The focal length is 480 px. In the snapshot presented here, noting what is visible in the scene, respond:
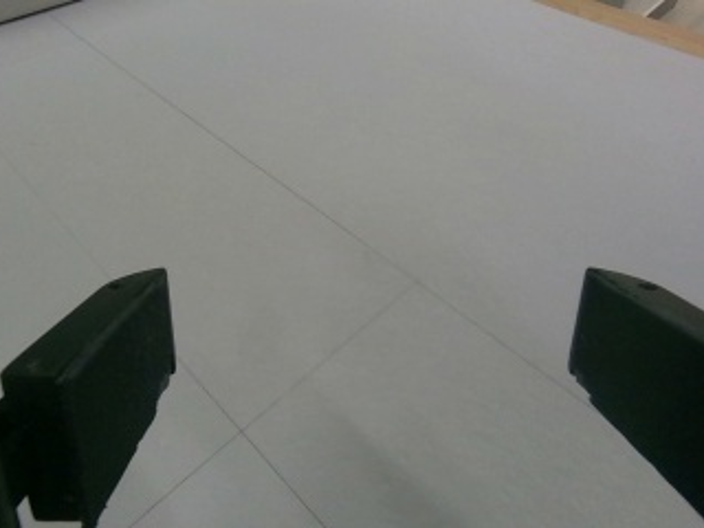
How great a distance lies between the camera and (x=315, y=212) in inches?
8.99

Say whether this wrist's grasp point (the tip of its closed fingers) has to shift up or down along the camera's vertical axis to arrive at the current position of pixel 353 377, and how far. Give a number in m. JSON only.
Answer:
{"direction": "down", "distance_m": 0.035}

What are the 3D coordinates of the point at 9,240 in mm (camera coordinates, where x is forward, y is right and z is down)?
(206, -154, -10)

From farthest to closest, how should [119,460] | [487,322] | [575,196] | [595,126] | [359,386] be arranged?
[595,126]
[575,196]
[487,322]
[359,386]
[119,460]

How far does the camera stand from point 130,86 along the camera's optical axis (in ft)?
0.950

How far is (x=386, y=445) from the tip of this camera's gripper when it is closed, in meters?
0.072

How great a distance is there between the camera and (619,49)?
0.348 meters

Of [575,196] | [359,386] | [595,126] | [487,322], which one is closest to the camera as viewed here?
[359,386]

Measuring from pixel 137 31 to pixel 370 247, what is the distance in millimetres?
260

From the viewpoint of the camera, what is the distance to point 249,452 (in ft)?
0.508

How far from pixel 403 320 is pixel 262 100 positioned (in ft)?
0.562

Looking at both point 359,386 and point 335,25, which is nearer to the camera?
point 359,386

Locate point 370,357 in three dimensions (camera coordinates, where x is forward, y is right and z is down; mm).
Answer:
(180, 7, 35)

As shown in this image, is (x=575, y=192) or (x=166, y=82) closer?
(x=575, y=192)

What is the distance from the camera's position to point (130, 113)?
27.2 cm

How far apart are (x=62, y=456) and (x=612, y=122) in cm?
31.7

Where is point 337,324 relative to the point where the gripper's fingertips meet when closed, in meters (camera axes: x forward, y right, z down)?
(0.076, -0.009, 0.017)

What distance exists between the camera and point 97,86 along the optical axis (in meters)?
0.288

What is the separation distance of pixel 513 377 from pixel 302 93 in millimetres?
207

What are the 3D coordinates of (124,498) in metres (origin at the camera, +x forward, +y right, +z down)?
(0.143, -0.070, 0.072)

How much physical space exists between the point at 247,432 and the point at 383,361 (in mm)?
55

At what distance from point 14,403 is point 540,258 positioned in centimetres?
20.3

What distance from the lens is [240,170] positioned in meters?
0.245

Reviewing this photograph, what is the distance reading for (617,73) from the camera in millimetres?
327

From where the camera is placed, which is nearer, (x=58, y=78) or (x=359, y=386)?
(x=359, y=386)

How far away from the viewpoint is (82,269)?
198 mm

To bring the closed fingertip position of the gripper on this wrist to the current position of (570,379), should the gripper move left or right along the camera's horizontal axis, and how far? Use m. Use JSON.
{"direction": "right", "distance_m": 0.077}
